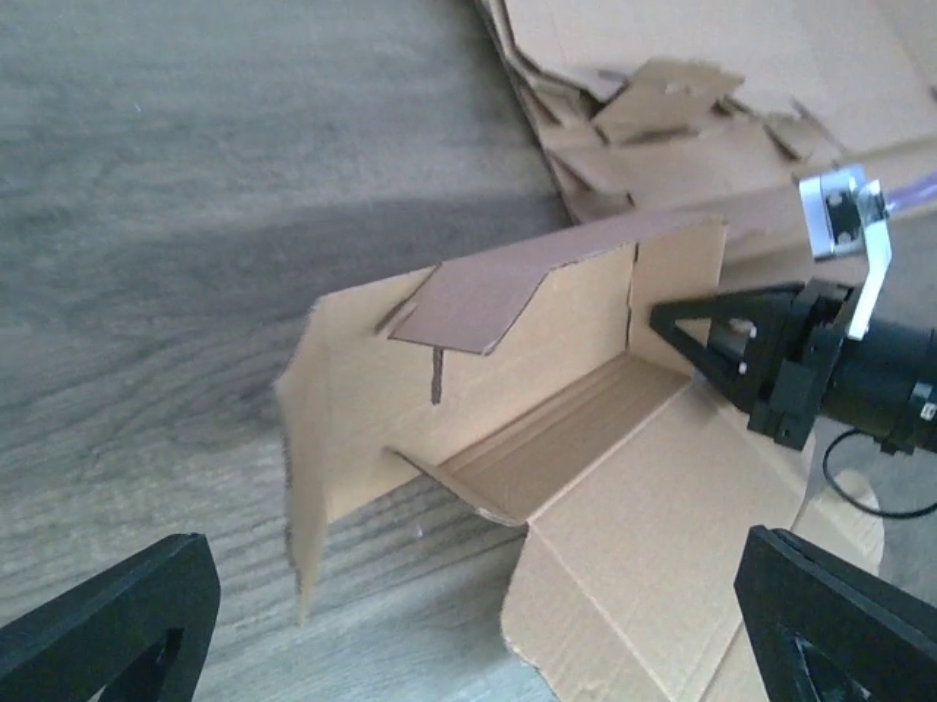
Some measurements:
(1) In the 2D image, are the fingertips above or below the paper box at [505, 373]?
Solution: below
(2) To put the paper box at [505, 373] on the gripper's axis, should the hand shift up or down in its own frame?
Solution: down
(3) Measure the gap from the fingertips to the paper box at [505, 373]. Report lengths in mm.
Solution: 199
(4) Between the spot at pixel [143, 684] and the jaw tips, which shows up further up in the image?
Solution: the jaw tips
